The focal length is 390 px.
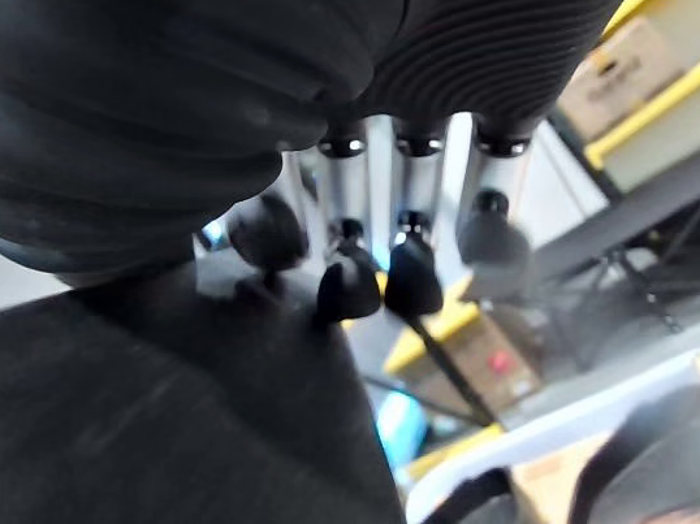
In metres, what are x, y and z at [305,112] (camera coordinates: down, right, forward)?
(-0.026, -0.008, 0.068)

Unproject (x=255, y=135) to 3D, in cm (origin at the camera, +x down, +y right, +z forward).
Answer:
(-2.0, -1.5, 6.3)

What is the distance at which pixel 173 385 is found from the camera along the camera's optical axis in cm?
6.8

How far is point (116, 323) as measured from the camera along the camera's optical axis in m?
0.07

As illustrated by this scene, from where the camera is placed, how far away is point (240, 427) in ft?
0.24

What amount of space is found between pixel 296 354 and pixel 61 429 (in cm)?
4.4

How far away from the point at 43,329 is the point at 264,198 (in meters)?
0.06

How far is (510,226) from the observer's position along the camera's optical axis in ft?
0.36

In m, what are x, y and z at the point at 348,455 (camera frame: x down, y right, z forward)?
(0.040, 0.000, 0.080)

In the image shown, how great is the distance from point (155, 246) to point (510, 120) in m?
0.08

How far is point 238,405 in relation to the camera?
0.07 meters

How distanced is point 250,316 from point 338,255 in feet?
0.11

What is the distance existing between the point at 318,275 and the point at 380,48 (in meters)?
0.07

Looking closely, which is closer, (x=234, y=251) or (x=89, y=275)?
(x=89, y=275)

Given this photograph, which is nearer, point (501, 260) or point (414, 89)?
point (414, 89)

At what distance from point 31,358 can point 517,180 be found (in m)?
0.11

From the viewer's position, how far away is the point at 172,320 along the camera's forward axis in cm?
8.0

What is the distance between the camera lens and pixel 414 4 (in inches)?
2.28

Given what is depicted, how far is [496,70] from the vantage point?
0.07 m

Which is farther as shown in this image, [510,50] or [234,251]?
[234,251]

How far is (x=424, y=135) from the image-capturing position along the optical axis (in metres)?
0.10
